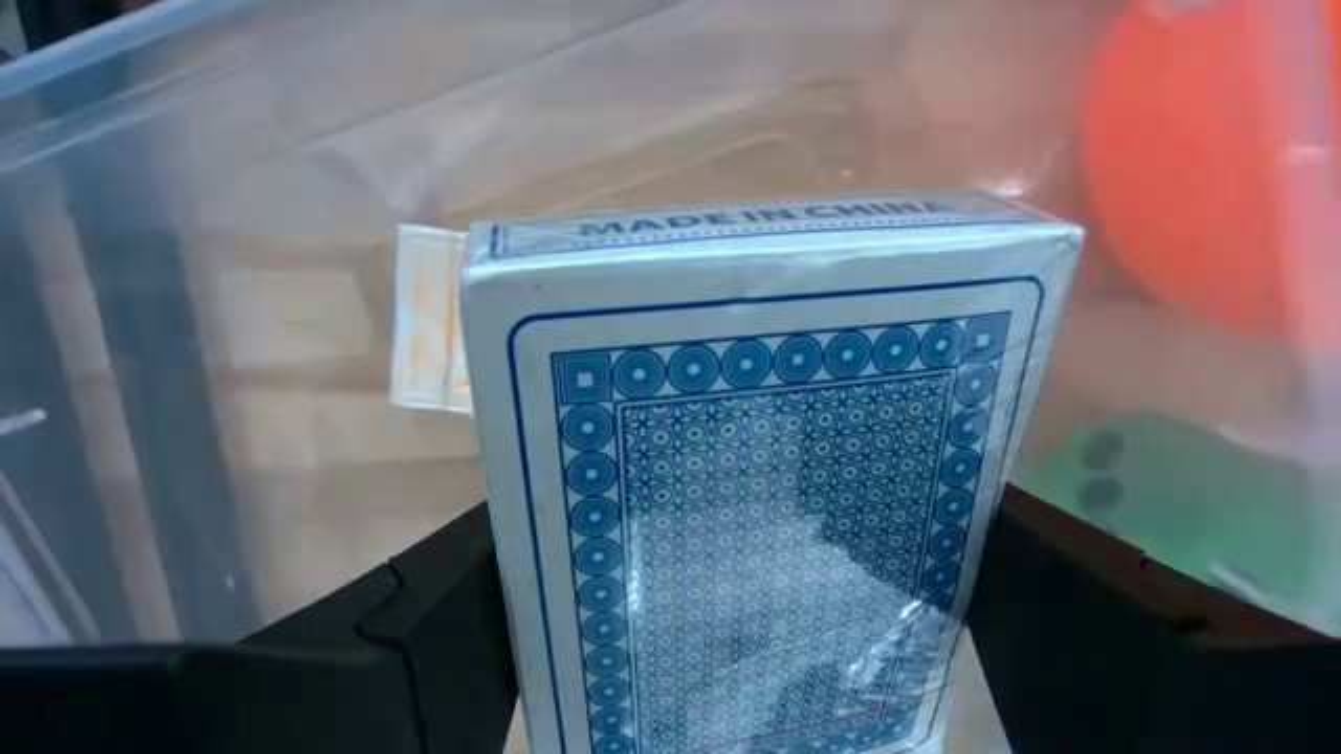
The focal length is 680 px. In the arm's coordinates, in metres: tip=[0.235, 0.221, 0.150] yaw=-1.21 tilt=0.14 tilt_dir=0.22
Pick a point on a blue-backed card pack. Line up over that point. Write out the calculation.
Blue-backed card pack: pixel (765, 482)
Spot straight below the gripper: (739, 501)
Error right in the image: about 0.000 m
Error up in the image: about 0.015 m
Image right, in the arm's axes = (cos(yaw), sin(yaw)) = (cos(-1.21), sin(-1.21)) = (0.353, -0.936)
Image up, in the arm's axes = (-sin(yaw), cos(yaw)) = (0.936, 0.353)
Move = error right * image right + error up * image up = 0.000 * (0.353, -0.936) + 0.015 * (0.936, 0.353) = (0.014, 0.005) m
Goal = tip + move = (0.235, 0.221) + (0.014, 0.005) = (0.249, 0.226) m
Length of the move = sqrt(0.014^2 + 0.005^2) = 0.015 m
Lined up before moving (within 0.02 m)? 0.015 < 0.02, so yes
